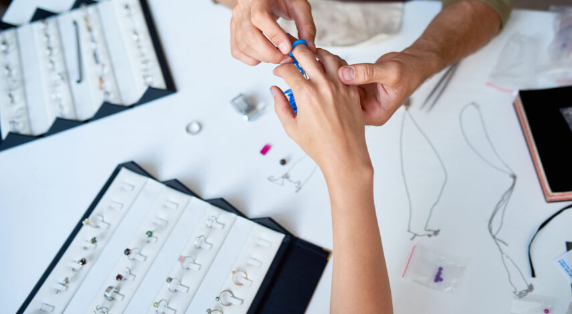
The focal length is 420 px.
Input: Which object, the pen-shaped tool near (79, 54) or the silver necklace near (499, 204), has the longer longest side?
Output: The silver necklace
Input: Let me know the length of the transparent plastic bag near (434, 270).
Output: 6.0 centimeters
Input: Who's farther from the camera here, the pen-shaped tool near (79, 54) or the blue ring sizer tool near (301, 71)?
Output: The pen-shaped tool
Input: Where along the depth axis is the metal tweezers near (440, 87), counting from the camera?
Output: 58.4 centimeters
